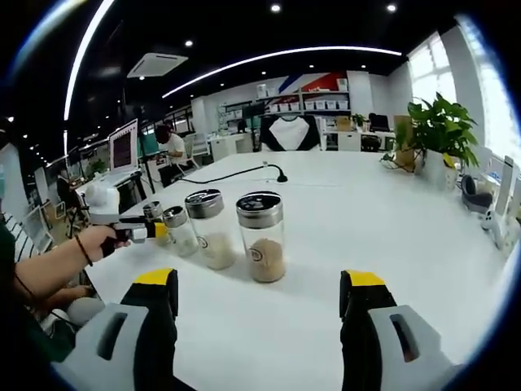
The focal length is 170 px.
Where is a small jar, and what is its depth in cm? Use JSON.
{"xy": [259, 208], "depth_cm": 18.0}
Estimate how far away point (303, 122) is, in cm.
124.3
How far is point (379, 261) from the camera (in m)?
0.21
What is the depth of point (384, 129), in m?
2.25
